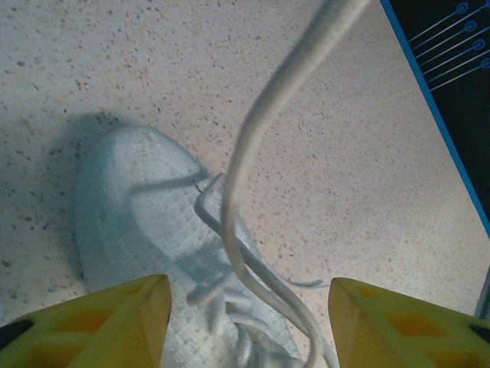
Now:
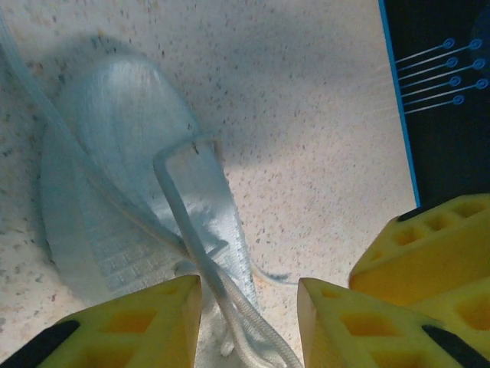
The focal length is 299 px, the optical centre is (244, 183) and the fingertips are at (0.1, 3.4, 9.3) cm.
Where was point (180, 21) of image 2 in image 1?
[169, 77]
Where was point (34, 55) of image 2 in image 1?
[54, 144]
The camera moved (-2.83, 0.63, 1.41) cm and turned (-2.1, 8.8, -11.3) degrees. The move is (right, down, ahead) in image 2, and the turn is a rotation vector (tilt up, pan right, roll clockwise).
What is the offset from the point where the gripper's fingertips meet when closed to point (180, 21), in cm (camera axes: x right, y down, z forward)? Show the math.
Match in image 1: (169, 77)
Lens distortion: small
With the camera's turn undone = (169, 77) rotated by (2.1, -8.8, 11.3) degrees = (142, 41)
Shift in x = 142 - 180 = -38 px
Pixels from centre = 142 - 244 = -102 px
Depth = (focal length * move right - pixels from centre * move ahead) / shift = (299 * (-2.83) - (-102) * 1.41) / (-38) = (-846.17 - (-143.82)) / (-38) = -702.35 / (-38) = 18.5 cm
Right of the camera = (x - centre x) * depth / focal length = (180 - 244) * 18.5 / 299 = -4.0 cm
Down from the camera = (y - centre y) * depth / focal length = (21 - 183) * 18.5 / 299 = -10.0 cm
From the fingertips = (right, down, depth) - fingertips = (-4.0, -10.0, 18.5) - (0.1, 3.4, 9.3) = (-4.1, -13.4, 9.2) cm
Would closing now pinch that exact spot? no
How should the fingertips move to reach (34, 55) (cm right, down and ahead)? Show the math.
Match in image 1: (54, 144)
Lens distortion: small
With the camera's turn undone = (54, 144) rotated by (2.1, -8.8, 11.3) degrees = (-5, 81)
Shift in x = -5 - 34 = -39 px
Pixels from centre = -5 - 244 = -249 px
Depth = (focal length * move right - pixels from centre * move ahead) / shift = (299 * (-2.83) - (-249) * 1.41) / (-39) = (-846.17 - (-351.09)) / (-39) = -495.08 / (-39) = 12.7 cm
Right of the camera: about -9.1 cm
Down from the camera: about -5.5 cm
From the fingertips = (right, down, depth) - fingertips = (-9.1, -5.5, 12.7) - (0.1, 3.4, 9.3) = (-9.2, -8.9, 3.4) cm
Would closing now pinch that exact spot? no
